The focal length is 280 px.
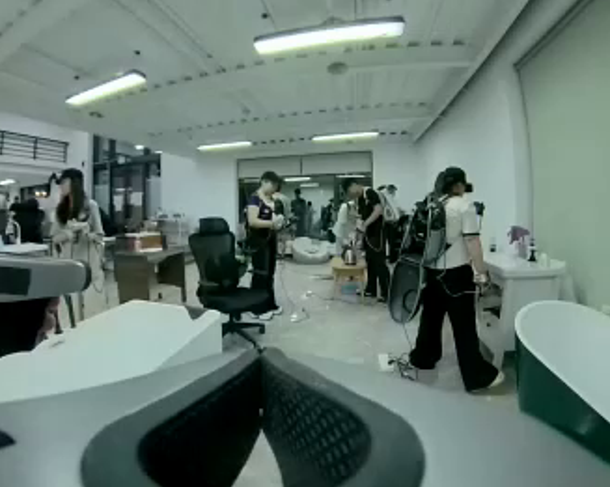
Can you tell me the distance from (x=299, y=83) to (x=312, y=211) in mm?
2346

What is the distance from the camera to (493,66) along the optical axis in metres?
2.332

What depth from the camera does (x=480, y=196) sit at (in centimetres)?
312.0

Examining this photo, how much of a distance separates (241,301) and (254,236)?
2.801 ft

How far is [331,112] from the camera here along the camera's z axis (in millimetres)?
4567

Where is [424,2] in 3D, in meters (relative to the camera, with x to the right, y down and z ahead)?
(1.061, -1.934, 1.800)

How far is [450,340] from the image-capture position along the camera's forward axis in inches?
97.68

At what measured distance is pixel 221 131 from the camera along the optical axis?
15.743 feet

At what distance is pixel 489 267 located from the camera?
200.3cm

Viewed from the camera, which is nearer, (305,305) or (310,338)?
(310,338)

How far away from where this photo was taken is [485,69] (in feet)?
8.237

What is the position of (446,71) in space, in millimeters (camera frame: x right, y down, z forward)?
(1860, -2103, 3060)

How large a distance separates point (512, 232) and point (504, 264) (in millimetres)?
395

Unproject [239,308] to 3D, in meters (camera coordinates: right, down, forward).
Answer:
(-0.528, 0.546, 2.270)

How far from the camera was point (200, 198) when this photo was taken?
4.932 meters

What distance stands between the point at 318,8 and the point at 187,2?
107.5 cm

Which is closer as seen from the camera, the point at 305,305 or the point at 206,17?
the point at 206,17

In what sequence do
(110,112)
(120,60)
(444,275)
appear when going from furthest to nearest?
(110,112) → (120,60) → (444,275)

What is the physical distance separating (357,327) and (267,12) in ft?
10.049

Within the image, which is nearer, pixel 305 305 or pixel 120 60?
pixel 120 60

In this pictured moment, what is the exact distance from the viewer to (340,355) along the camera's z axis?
2326 millimetres

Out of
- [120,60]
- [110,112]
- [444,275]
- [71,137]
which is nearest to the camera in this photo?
[444,275]

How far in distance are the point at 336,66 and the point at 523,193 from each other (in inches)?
82.12
